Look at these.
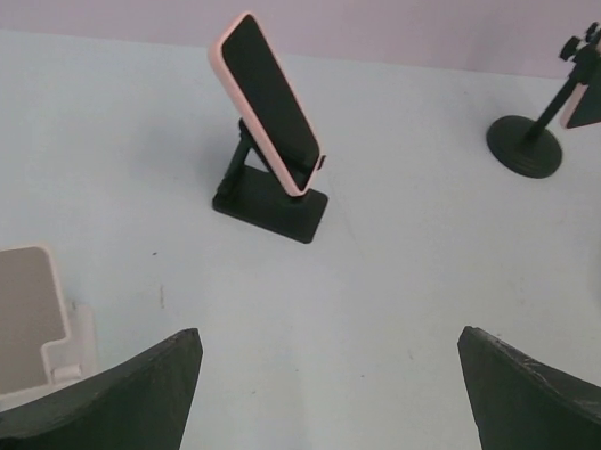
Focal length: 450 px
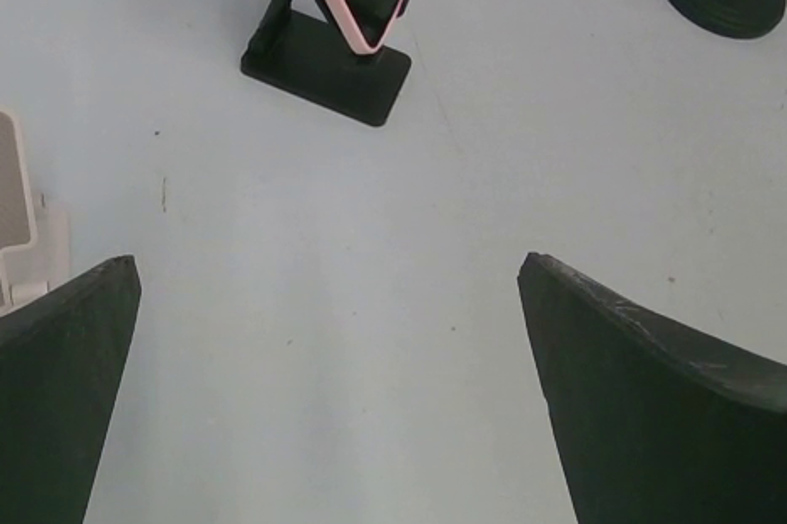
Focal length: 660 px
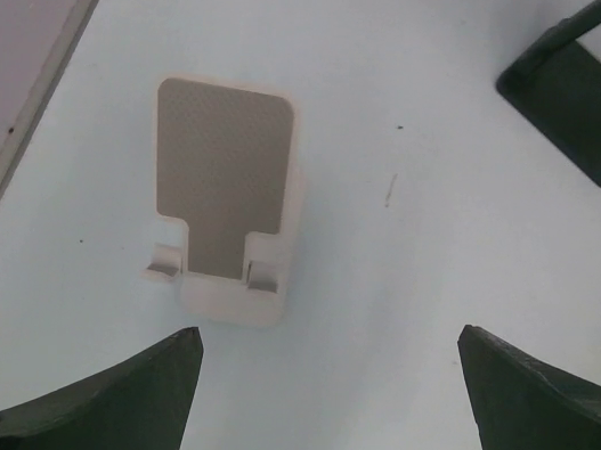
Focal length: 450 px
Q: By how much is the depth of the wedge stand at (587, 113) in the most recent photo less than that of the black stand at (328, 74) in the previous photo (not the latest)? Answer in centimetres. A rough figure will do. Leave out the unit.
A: 16
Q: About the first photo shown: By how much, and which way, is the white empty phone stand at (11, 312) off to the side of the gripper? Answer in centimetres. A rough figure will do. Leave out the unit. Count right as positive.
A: -20
